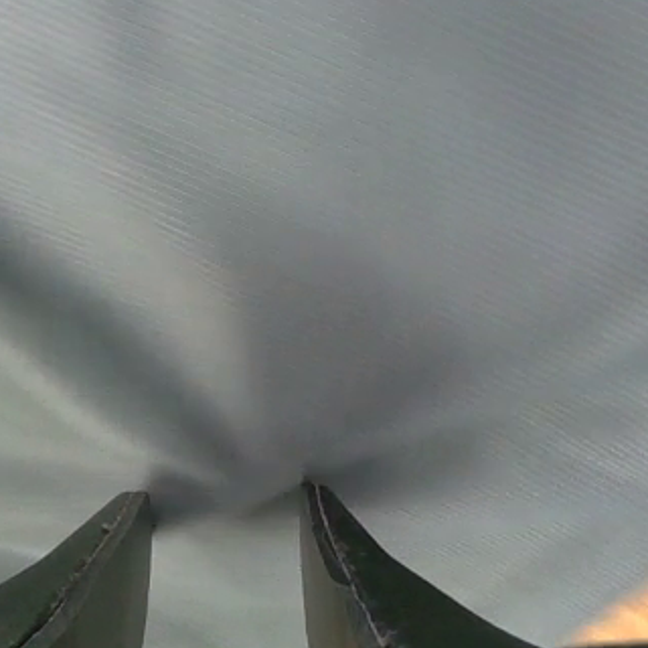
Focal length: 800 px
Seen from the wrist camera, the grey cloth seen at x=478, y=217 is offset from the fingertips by 39 millimeters right.
